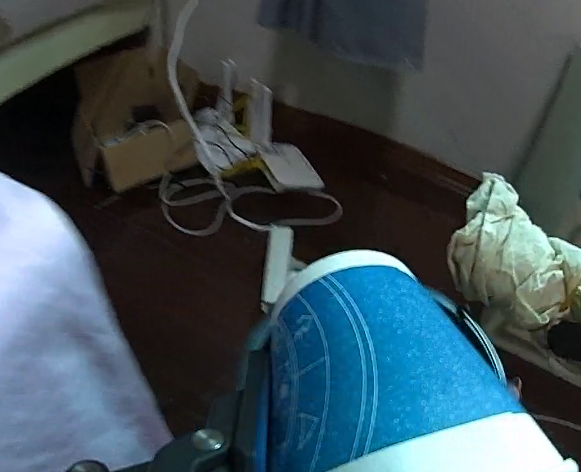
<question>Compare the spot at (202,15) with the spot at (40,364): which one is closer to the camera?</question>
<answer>spot at (40,364)</answer>
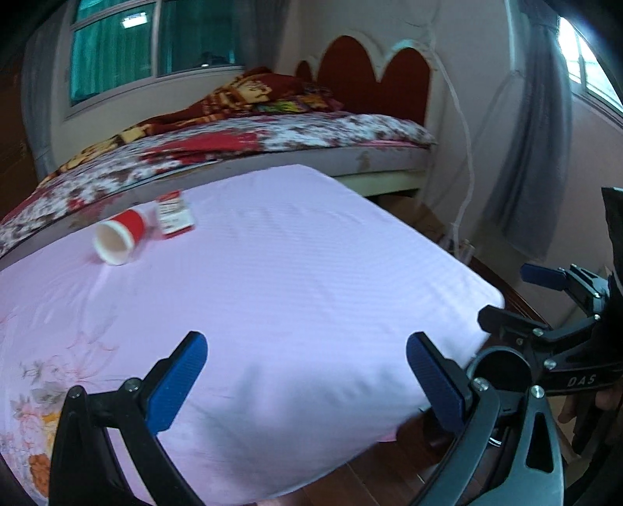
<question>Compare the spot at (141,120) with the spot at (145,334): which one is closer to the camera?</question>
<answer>spot at (145,334)</answer>
